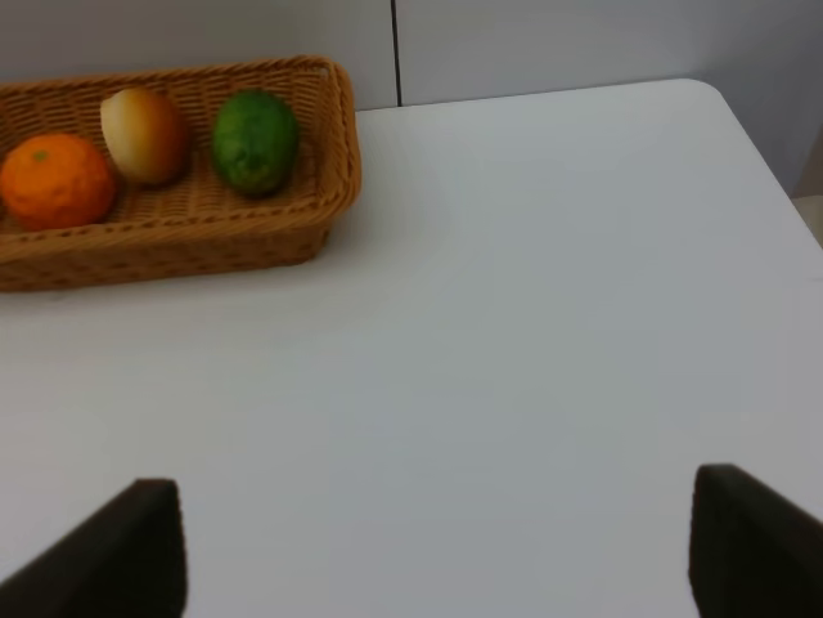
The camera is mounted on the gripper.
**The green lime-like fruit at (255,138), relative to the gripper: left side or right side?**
left

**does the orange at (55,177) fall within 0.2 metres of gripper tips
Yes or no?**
no

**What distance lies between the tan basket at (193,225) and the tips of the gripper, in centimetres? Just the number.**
35.8

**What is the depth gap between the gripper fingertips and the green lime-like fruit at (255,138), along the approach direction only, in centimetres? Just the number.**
39.6

